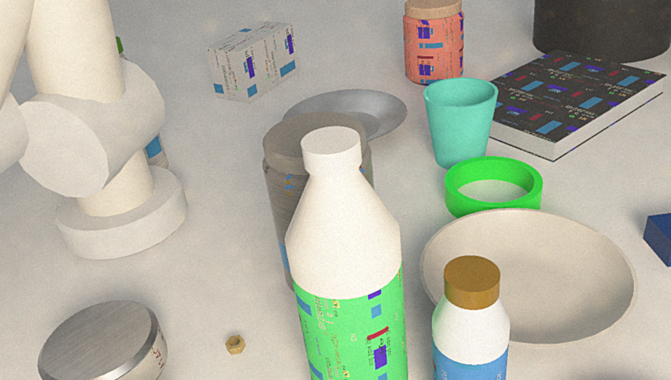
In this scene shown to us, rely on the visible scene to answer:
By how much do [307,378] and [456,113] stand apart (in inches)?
11.77

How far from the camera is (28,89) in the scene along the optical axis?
981 mm

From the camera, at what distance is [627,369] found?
0.389m

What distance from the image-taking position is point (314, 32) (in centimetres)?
107.1

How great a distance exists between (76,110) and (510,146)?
44.7 centimetres

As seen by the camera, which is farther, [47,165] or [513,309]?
[47,165]

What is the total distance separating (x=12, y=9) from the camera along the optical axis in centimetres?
42.3

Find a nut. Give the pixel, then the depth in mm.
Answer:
(234,341), 444 mm

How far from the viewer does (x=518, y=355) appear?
40.8 centimetres

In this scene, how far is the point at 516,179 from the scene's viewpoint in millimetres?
582

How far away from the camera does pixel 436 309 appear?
0.333m

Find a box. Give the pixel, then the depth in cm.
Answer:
(253, 60), 81.5 cm

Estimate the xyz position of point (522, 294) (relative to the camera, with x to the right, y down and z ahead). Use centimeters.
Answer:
(14.6, 8.1, 45.2)

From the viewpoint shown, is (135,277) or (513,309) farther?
(135,277)

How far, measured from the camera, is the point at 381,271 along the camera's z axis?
0.306 m

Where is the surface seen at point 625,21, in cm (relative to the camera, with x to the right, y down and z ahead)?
(38.9, -22.5, 77.5)

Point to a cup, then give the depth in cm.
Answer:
[460,123], 57.9 cm

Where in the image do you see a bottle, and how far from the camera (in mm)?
(346, 266), 297 mm

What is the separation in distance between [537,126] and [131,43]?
0.829 metres

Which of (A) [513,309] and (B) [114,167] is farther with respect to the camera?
(B) [114,167]

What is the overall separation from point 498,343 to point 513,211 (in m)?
0.210
